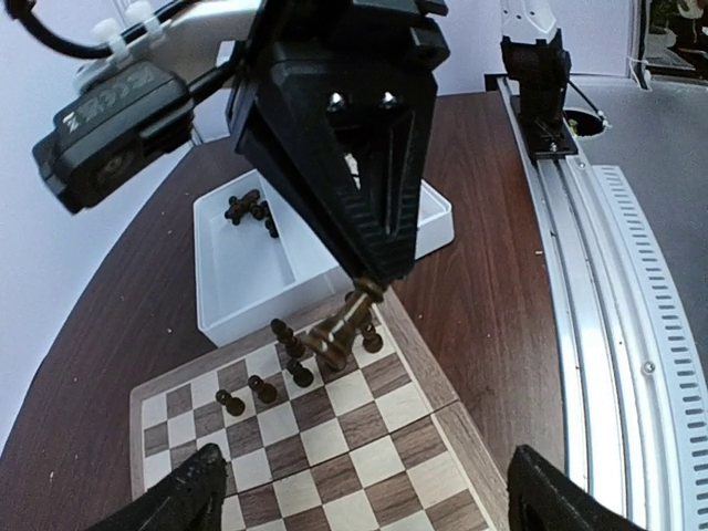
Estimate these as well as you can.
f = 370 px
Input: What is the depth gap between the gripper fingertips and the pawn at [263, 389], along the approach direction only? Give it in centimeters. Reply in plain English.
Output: The along-axis distance from the fingertips to the pawn at [263, 389] works out to 15.0 cm.
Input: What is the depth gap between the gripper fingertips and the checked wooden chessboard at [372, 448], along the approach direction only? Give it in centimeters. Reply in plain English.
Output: The along-axis distance from the fingertips to the checked wooden chessboard at [372, 448] works out to 10.3 cm.
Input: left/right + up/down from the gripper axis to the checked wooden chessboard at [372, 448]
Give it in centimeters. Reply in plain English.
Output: In the tool frame, pointing the fingers straight at the checked wooden chessboard at [372, 448] calls for a shift of 0.3 cm to the right and 11.7 cm down.
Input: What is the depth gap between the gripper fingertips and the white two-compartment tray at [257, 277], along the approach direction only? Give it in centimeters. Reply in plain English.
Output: The along-axis distance from the fingertips to the white two-compartment tray at [257, 277] works out to 31.3 cm.
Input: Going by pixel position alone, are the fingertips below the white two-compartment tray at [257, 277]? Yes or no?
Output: Yes.
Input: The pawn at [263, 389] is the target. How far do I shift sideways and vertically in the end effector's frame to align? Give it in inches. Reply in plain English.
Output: To line the gripper up with the pawn at [263, 389] in its own frame, it should move 3.2 in to the left and 4.2 in down.
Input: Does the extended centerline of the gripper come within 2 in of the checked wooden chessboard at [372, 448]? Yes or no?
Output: No
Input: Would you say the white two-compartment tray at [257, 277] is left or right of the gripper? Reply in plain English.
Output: Horizontally, the white two-compartment tray at [257, 277] is offset from the gripper to the left.
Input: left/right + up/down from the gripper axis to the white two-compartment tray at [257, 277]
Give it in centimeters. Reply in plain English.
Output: To line the gripper up with the white two-compartment tray at [257, 277] in its own frame, it should move 12.7 cm to the left and 8.5 cm down.
